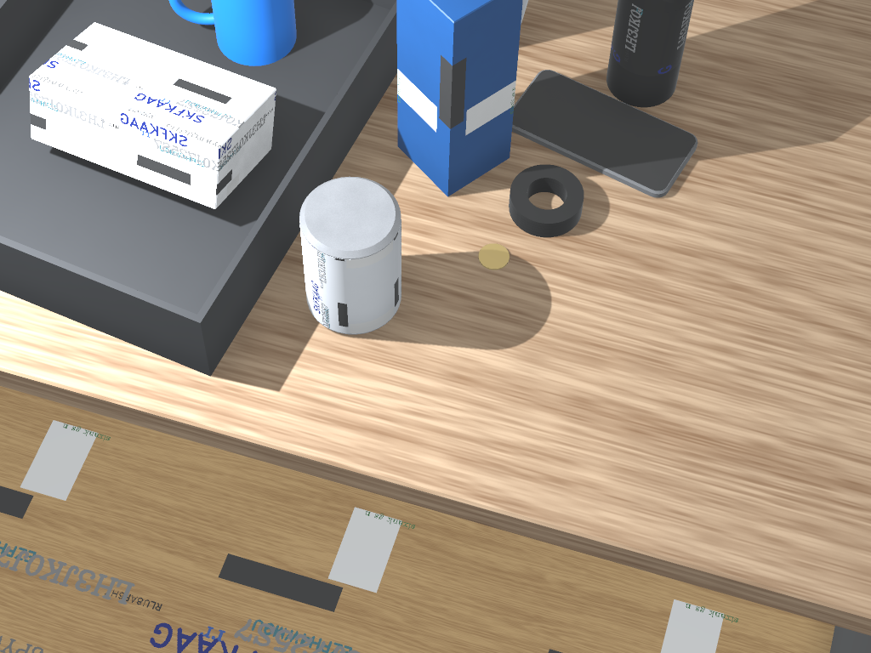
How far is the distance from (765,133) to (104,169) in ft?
1.805

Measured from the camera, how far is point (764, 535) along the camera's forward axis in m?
1.194

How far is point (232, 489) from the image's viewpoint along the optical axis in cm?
196.8

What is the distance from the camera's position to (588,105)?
1397 millimetres

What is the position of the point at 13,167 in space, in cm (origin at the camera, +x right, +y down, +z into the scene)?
(-34.5, -13.0, 135.9)

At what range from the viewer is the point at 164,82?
1.319 m

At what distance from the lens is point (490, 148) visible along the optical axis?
1.342 m

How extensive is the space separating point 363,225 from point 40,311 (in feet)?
0.904

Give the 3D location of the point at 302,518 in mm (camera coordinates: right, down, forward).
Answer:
(-156, 225, 1949)

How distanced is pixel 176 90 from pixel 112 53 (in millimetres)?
70

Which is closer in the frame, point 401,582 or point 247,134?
point 247,134

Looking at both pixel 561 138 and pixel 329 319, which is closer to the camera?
pixel 329 319

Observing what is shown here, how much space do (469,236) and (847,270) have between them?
30.2 cm

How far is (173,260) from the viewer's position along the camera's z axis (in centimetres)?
131.2

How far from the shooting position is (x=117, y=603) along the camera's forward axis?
6.196 feet

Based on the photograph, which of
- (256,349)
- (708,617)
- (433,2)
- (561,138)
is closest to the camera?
(433,2)

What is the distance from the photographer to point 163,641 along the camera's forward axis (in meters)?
1.865

